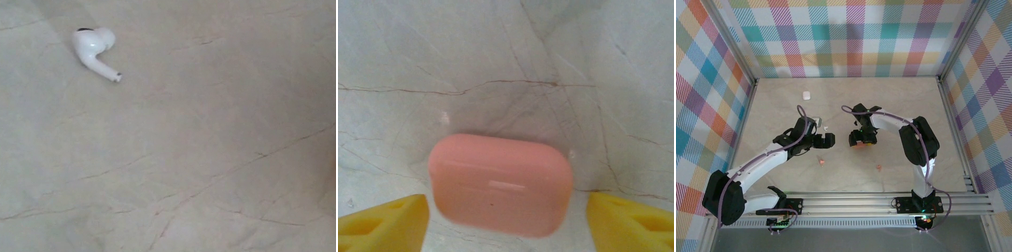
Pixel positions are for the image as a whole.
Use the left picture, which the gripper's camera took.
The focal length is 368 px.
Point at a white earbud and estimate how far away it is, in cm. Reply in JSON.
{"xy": [94, 46], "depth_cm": 19.6}
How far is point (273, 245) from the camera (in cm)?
22.4
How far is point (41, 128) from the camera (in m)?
0.190
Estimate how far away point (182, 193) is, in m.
0.210
